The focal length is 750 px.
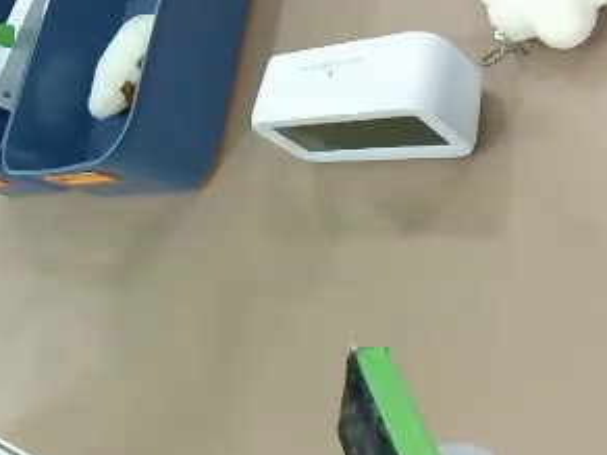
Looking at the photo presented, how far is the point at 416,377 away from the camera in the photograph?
1.404 ft

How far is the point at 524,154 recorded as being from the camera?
1.377ft

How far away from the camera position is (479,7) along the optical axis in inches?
18.26

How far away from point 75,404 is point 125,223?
0.550ft

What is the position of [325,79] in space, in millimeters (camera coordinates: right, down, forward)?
(14, -85, 433)

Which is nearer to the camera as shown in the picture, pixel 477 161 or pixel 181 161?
pixel 477 161

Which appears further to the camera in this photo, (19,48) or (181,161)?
(19,48)

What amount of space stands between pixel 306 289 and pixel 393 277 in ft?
0.226

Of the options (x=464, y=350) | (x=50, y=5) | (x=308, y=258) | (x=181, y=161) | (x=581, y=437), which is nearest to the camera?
(x=581, y=437)

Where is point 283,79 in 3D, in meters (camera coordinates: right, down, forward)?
(-0.011, -0.090, 0.457)

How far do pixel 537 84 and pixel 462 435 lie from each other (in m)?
0.203

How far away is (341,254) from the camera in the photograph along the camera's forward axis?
487 mm

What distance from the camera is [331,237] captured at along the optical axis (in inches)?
19.62

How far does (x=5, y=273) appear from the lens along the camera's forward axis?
78.0 centimetres

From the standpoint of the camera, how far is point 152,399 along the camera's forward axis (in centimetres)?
56.7

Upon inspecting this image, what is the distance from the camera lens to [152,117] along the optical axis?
527 millimetres

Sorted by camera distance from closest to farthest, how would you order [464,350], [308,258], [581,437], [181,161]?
[581,437] → [464,350] → [308,258] → [181,161]

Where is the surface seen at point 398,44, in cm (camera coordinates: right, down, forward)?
(5.4, -9.9, 40.5)

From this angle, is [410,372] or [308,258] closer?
[410,372]

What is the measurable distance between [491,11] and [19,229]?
1.877 feet

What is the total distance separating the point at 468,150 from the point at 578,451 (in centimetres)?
18.1

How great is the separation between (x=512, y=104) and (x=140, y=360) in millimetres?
346

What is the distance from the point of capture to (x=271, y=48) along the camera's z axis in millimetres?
586
